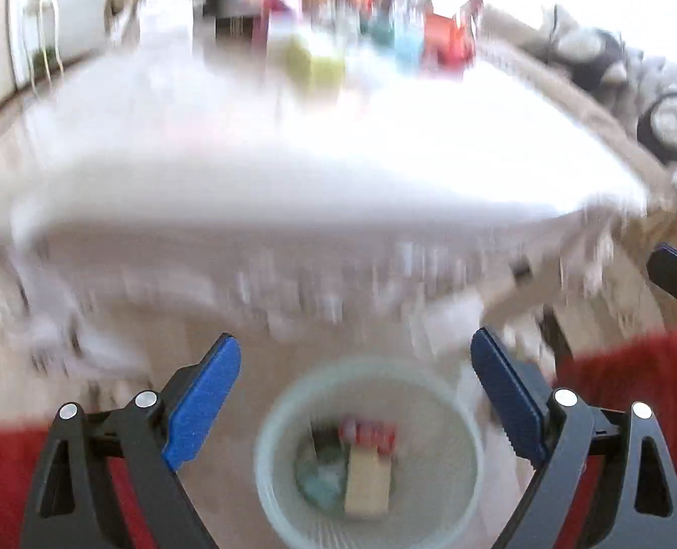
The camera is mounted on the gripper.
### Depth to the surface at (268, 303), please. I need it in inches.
Depth: 10.2 in.

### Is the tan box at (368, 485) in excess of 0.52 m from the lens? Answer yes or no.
no

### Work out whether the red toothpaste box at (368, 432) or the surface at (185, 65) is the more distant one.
The red toothpaste box at (368, 432) is more distant.

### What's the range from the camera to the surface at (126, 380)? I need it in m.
0.398 m or so.

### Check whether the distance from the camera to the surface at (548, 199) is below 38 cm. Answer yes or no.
yes

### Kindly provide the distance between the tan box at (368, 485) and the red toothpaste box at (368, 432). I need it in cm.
Just about 8.5 cm.

